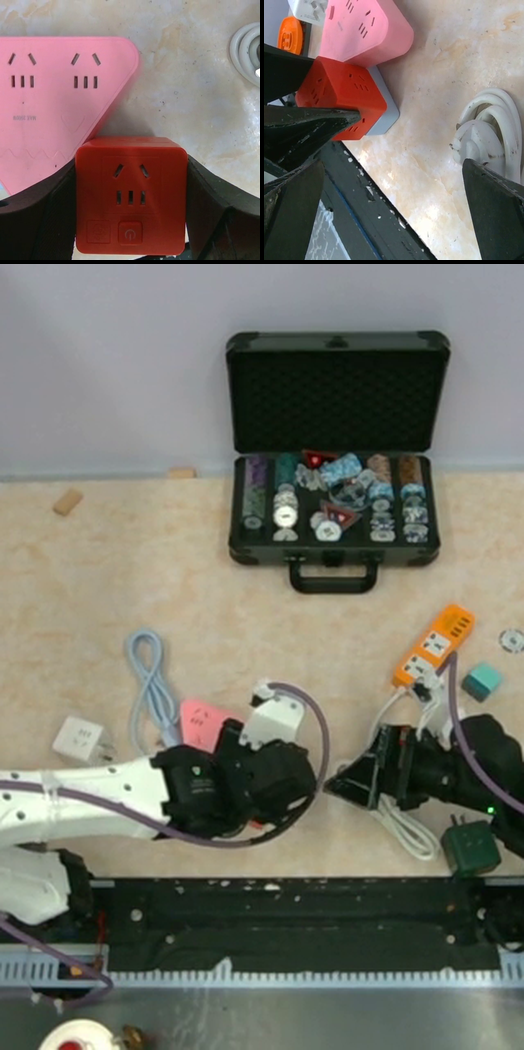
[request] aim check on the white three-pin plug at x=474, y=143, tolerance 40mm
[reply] No.
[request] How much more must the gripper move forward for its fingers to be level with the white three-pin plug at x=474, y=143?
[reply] 11mm.
